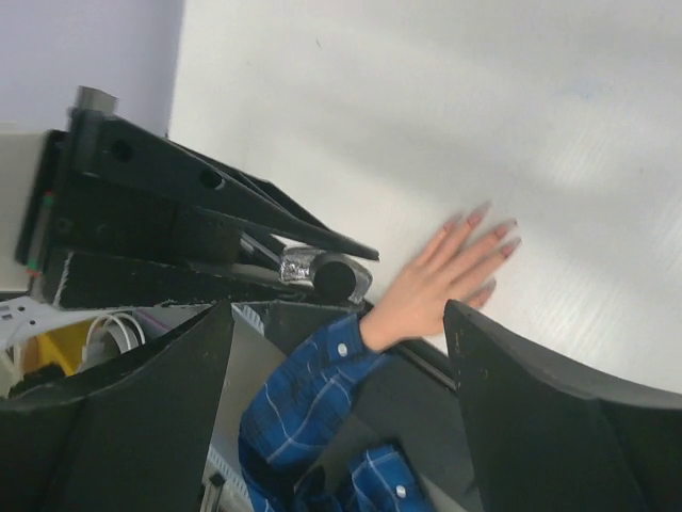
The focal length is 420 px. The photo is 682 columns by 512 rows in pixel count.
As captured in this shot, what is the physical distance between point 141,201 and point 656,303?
1.336ft

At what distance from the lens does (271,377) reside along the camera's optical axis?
0.631 metres

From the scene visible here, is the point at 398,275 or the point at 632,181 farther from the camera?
the point at 398,275

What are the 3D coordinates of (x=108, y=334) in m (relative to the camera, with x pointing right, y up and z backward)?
(-0.522, -0.162, -0.920)

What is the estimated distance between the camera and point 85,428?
63mm

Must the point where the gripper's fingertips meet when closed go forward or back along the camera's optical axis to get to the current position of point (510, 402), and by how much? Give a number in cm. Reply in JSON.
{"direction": "back", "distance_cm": 6.0}

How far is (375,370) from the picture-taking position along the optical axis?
1.823ft

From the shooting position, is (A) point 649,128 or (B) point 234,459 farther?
(B) point 234,459

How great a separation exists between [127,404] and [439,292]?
1.290ft

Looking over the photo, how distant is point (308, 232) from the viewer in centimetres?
17.6

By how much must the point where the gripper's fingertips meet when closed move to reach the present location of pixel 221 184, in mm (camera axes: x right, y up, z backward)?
(-46, 48, -12)

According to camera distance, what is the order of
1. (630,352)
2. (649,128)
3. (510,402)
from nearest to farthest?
(510,402) < (649,128) < (630,352)

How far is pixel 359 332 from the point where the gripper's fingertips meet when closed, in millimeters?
355

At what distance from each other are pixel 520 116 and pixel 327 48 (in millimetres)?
254

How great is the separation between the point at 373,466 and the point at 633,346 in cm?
35.0

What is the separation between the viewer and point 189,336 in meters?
0.107

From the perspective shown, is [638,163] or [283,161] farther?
[283,161]

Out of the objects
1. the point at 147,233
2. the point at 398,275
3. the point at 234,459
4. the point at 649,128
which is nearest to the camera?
the point at 147,233

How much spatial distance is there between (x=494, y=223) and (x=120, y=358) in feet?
1.304

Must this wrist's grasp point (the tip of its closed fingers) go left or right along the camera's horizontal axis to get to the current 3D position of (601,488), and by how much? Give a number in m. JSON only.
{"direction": "right", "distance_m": 0.041}

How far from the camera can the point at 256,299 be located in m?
0.175

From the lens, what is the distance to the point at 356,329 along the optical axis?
499mm

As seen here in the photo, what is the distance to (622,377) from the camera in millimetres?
383

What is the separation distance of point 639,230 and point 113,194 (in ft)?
1.301

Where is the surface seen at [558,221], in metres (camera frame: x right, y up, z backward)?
(0.205, 0.038, -0.391)

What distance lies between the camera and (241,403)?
0.756 metres

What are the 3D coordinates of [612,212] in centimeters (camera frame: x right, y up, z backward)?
(23.9, 4.3, -36.5)
